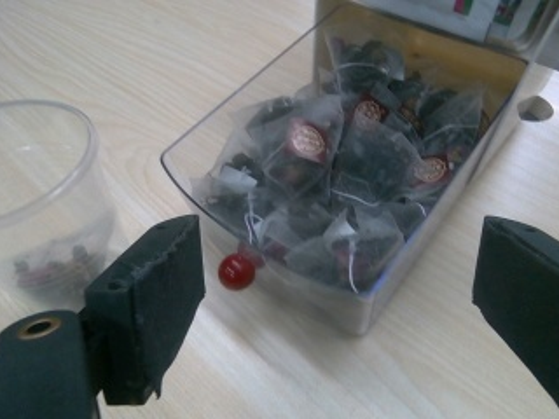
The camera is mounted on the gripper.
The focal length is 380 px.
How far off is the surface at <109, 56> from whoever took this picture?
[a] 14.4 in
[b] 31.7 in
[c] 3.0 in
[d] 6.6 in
a
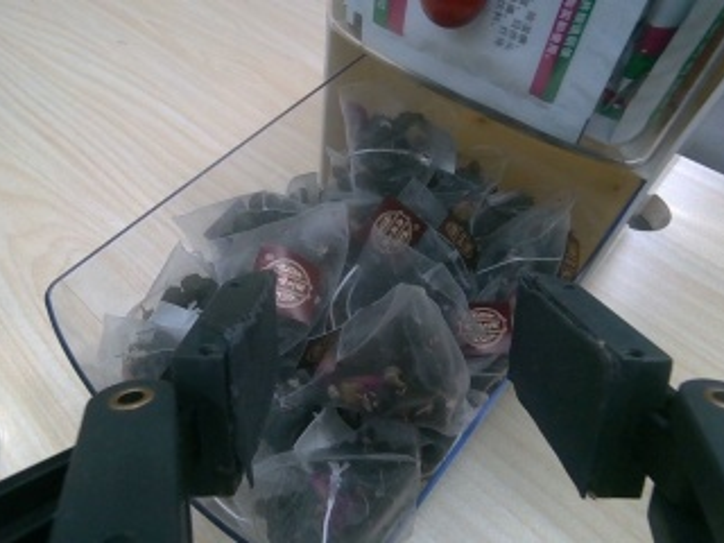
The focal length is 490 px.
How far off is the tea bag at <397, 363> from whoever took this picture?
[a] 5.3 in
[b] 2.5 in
a
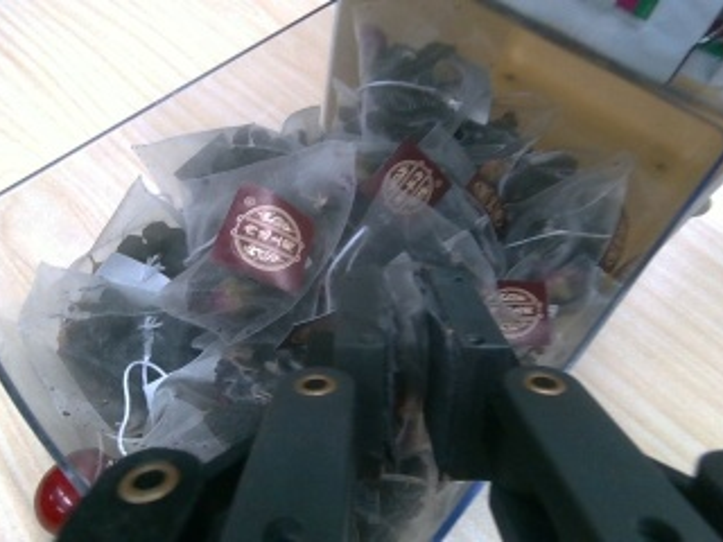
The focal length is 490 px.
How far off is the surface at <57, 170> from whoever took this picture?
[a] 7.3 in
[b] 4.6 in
b
